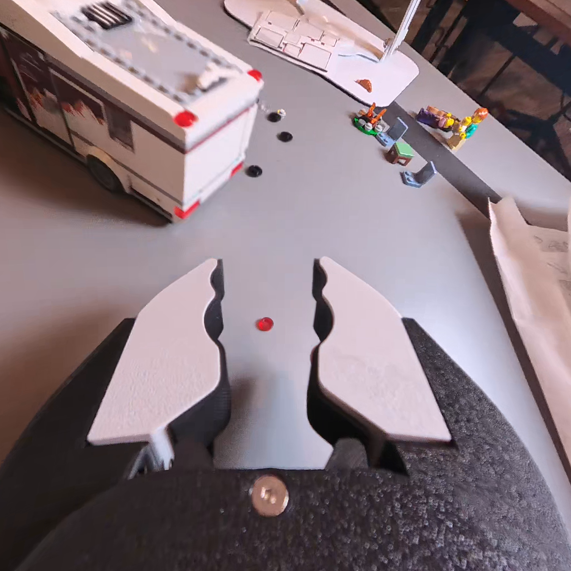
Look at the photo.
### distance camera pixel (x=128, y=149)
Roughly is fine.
15 cm

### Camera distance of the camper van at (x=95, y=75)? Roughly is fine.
13 cm

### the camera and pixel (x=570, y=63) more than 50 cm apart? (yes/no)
yes

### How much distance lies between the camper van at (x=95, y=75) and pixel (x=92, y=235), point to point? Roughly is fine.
8 cm

